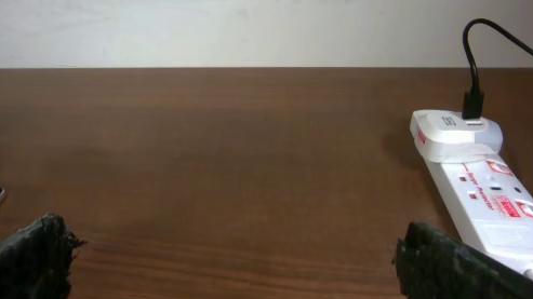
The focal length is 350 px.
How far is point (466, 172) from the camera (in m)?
0.319
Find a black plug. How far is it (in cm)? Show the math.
Position in the image: (472, 106)
Edge pixels: (470, 119), (474, 92)
Size in the image = sqrt((474 - 470)^2 + (119 - 92)^2) = 27 px
Physical size ≈ 2.6 cm
Depth = focal length * physical size / size in the image = 350 * 2.6 / 27 = 33.7 cm
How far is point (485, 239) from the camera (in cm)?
25.8
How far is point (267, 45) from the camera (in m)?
0.611
